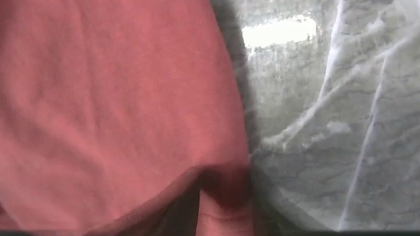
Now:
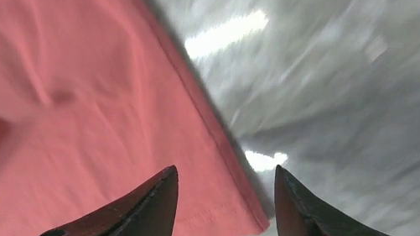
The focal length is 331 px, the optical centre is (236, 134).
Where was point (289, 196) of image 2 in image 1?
on the gripper
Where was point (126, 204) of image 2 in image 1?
on the gripper
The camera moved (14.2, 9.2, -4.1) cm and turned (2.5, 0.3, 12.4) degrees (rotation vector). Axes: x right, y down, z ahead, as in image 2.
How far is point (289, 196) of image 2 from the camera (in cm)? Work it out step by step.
Same point in image 1: it moves with the camera, so can't triangulate
Depth by eye ≈ 10.8 cm
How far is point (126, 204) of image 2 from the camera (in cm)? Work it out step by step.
Same point in image 1: it moves with the camera, so can't triangulate
Depth by eye ≈ 10.0 cm
